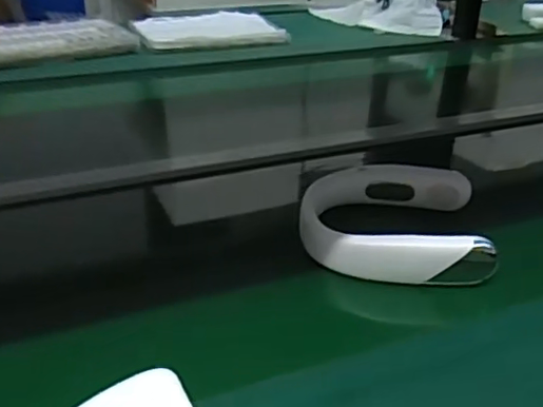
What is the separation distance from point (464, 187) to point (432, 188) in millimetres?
37

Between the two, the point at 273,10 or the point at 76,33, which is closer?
the point at 76,33

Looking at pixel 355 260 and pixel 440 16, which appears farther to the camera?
pixel 440 16

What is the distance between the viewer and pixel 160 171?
35.91 inches

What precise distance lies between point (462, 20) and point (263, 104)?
1.979 feet

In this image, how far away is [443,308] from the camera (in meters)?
0.653

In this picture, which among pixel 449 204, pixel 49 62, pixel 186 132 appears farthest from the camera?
pixel 186 132

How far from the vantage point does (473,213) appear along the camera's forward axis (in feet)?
6.700

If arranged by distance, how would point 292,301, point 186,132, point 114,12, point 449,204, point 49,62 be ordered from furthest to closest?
point 114,12, point 186,132, point 49,62, point 449,204, point 292,301

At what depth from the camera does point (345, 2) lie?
5.528 ft

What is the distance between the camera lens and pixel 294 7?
5.650 ft

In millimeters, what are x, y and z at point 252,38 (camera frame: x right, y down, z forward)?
(-42, -372, 1455)

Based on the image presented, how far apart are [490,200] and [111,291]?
4.500 feet

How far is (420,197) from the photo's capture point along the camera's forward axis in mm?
767

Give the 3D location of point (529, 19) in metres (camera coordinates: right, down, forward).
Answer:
(0.697, -0.495, 1.721)

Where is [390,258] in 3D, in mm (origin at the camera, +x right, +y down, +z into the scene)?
(122, 57, 640)

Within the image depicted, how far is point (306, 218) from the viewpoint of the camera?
694mm

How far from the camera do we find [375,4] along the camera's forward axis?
1.658 metres

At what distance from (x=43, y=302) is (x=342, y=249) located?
182.1 cm

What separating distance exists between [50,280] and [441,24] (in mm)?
1534

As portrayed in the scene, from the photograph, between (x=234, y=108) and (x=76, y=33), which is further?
(x=234, y=108)

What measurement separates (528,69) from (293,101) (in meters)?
0.929

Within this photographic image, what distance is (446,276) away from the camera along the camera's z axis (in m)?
0.637
